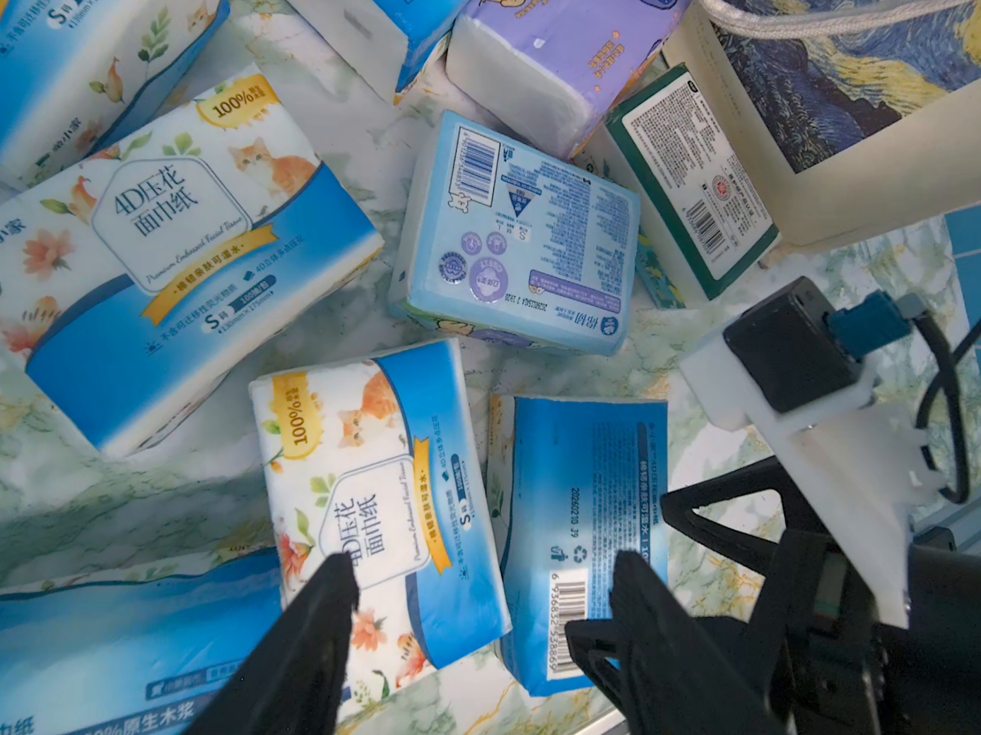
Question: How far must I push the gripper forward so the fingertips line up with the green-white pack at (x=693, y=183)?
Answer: Still 26.1 centimeters.

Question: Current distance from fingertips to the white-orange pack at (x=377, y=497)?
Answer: Distance is 11.8 centimeters.

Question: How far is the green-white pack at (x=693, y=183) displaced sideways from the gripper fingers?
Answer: My estimate is 14.8 centimeters right.

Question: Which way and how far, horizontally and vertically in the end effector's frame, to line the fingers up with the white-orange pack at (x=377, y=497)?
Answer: It's 4.2 centimeters left and 7.0 centimeters down.

